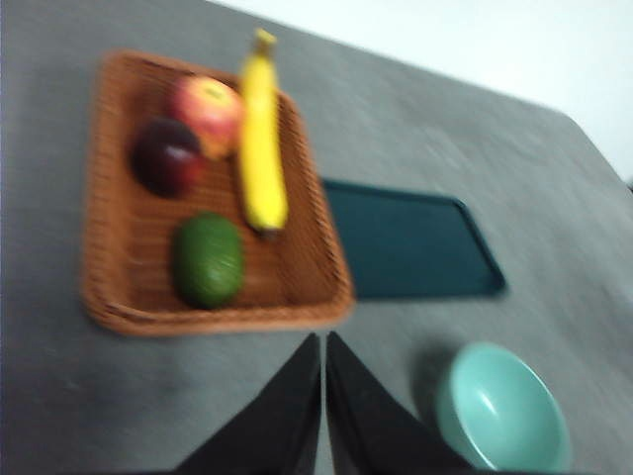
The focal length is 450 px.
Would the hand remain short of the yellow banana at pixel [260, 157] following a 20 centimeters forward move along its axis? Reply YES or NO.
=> YES
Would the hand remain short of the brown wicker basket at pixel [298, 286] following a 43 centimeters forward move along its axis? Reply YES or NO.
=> NO
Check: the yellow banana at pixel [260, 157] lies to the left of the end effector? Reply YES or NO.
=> YES
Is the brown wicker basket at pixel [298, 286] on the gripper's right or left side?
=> left
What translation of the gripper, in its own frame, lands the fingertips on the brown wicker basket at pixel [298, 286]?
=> left by 2.4 centimeters / down by 10.9 centimeters / forward by 25.4 centimeters
